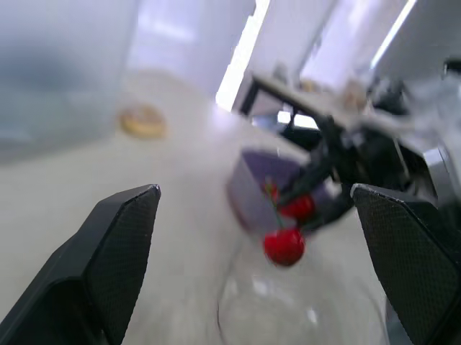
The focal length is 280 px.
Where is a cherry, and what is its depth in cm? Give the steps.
Position in the image: (284, 244)
Edges: (267, 255), (303, 241)
Span in pixels = √((303 - 267)² + (255 - 241)²) = 39 px
Real span ≈ 3.0 cm
Depth = focal length · real span / span in pixels = 280 · 3.0 / 39 = 21.5 cm
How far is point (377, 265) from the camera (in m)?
0.085
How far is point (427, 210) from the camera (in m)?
0.071
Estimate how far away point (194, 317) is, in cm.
26.9
